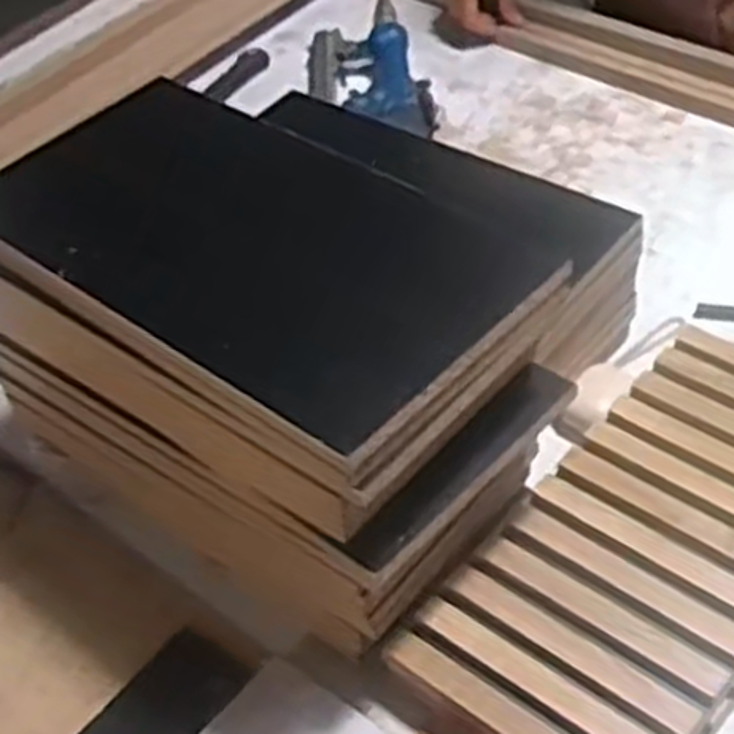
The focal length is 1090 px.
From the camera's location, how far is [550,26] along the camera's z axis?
1.22 metres

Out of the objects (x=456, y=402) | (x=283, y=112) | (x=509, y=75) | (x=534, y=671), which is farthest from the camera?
(x=509, y=75)

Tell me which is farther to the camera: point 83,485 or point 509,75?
point 509,75

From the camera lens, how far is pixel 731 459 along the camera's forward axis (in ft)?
2.49

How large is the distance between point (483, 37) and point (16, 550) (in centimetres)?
74.6

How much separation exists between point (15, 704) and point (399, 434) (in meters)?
0.36

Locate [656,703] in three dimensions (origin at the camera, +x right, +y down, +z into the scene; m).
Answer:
(0.173, 0.201, 0.631)

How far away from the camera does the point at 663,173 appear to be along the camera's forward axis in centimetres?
104.6

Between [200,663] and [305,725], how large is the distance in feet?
0.28

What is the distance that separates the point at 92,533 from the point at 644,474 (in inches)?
15.81

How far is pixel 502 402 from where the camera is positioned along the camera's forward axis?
66.7 cm

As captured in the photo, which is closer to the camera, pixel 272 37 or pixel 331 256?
pixel 331 256

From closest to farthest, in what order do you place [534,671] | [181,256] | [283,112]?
1. [534,671]
2. [181,256]
3. [283,112]

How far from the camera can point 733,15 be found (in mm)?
1103

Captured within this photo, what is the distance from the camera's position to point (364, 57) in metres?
1.24

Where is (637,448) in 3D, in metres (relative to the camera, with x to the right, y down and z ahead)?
(0.194, 0.058, 0.771)

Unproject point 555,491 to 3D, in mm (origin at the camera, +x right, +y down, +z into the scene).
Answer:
(132, 87, 758)

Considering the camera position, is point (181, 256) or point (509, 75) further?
point (509, 75)

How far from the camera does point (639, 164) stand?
105.7 cm

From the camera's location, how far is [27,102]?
1268 mm

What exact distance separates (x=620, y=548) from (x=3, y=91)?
908mm

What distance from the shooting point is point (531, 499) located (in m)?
0.75

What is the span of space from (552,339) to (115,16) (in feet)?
2.78
